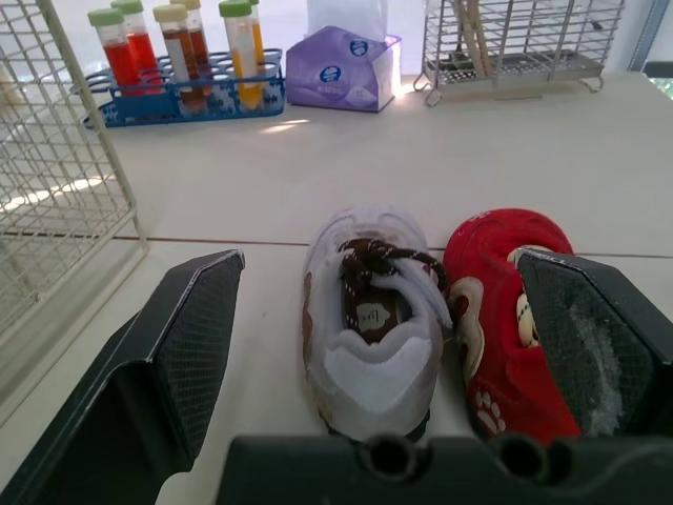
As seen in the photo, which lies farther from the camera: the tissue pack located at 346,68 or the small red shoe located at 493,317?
tissue pack
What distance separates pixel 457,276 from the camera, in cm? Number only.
21.3
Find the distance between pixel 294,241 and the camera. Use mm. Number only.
296
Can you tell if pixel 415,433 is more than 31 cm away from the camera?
nope
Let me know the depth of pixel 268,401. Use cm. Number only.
19.3
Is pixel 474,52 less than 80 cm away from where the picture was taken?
yep
